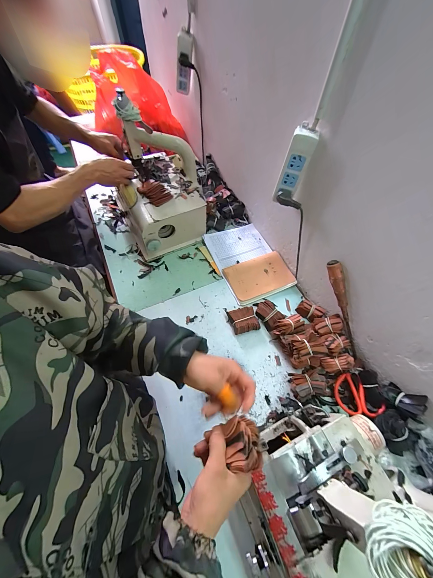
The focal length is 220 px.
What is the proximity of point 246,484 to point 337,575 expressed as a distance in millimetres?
197

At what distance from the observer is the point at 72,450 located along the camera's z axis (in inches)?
8.31

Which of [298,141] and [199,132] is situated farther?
[199,132]

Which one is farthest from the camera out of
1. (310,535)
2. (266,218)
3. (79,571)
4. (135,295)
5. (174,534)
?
(266,218)

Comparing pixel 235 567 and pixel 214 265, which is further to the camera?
pixel 214 265

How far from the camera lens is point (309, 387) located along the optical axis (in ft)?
1.72

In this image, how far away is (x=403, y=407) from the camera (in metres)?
0.47

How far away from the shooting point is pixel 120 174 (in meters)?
0.64

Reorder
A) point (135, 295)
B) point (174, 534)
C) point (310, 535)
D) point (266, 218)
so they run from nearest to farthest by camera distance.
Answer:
point (174, 534) → point (310, 535) → point (135, 295) → point (266, 218)

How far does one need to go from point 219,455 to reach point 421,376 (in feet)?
1.46

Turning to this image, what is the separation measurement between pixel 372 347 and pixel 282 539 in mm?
423

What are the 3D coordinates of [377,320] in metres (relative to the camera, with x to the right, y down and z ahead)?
(0.364, 0.071, 0.493)

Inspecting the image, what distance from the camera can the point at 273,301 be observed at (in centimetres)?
68.9

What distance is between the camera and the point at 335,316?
1.930 ft

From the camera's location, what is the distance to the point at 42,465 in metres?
0.18

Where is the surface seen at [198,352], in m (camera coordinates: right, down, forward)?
(-0.029, 0.103, 0.352)

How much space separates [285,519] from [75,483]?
0.32 m

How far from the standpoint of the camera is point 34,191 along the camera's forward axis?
1.637ft

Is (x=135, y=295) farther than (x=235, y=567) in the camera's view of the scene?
Yes

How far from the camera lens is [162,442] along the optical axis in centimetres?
37.5

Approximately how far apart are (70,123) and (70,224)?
0.32 metres

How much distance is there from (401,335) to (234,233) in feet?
1.87

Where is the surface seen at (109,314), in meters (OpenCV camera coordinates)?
(-0.182, 0.043, 0.369)
